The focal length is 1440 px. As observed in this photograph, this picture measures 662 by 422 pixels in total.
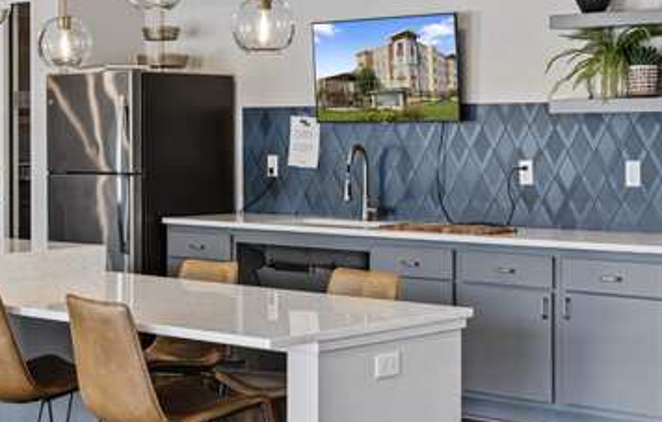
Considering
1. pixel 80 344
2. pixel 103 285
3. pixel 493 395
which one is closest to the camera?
pixel 80 344

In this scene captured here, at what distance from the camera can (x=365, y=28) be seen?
24.8ft

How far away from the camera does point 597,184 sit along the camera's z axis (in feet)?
22.2

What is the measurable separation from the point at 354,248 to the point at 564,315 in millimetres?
1176

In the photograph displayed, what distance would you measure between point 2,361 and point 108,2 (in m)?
4.03

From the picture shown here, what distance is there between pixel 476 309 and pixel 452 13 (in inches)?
61.3

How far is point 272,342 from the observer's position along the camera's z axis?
161 inches

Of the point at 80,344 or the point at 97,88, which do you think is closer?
the point at 80,344

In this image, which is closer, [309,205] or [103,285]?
[103,285]

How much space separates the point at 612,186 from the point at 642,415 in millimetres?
1163

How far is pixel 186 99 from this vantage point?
318 inches

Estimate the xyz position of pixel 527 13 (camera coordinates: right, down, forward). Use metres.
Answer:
(0.95, -0.95, 6.98)

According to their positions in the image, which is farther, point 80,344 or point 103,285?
point 103,285

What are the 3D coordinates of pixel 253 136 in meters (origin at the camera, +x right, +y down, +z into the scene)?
(-0.45, -0.43, 8.28)

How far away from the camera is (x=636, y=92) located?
6.35 meters

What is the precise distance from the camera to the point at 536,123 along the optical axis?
698 cm

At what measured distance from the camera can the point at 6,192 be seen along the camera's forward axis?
876 cm

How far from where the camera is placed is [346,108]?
770cm

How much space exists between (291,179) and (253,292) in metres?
2.91

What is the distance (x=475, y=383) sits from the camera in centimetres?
659

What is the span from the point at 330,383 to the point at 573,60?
303 cm

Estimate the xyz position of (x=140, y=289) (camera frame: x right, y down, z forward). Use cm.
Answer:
(-71, 29, 533)

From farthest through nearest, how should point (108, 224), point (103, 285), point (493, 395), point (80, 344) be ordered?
1. point (108, 224)
2. point (493, 395)
3. point (103, 285)
4. point (80, 344)
